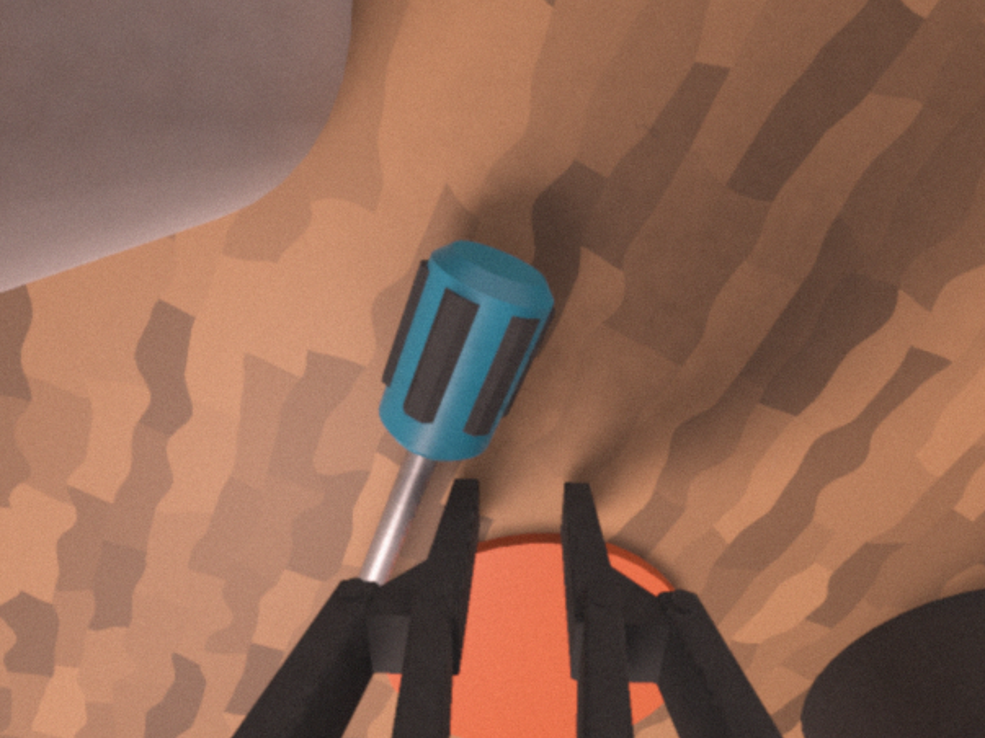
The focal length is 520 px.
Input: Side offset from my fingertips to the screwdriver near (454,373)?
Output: That's 1.1 cm left.
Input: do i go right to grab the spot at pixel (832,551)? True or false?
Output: True
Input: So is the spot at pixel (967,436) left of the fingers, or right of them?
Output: Easy: right.
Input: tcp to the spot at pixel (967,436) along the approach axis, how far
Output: The spot at pixel (967,436) is 0.6 cm ahead.
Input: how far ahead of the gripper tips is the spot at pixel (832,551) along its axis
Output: Around 0.5 cm forward.
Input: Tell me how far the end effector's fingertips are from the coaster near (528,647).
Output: The gap is 5.2 cm.
